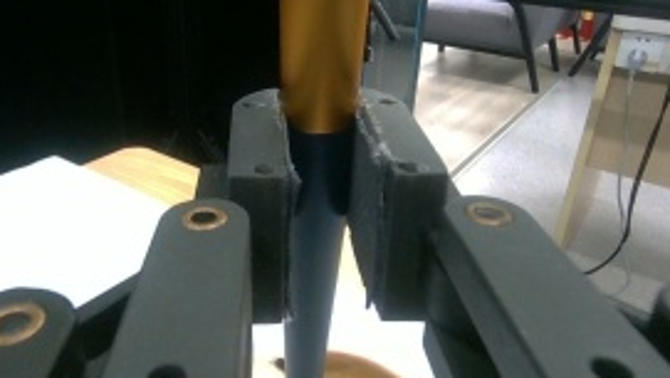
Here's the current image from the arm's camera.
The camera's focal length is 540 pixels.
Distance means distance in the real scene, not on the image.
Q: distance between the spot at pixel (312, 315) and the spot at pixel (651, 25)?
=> 1.41 m
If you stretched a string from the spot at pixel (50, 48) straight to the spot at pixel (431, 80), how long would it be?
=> 2.60 m
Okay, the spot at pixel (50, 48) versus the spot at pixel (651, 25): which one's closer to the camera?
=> the spot at pixel (50, 48)
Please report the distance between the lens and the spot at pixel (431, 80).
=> 3.37 m
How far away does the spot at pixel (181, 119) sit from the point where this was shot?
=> 1.46 m
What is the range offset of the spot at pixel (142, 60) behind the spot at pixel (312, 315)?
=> 1.23 m
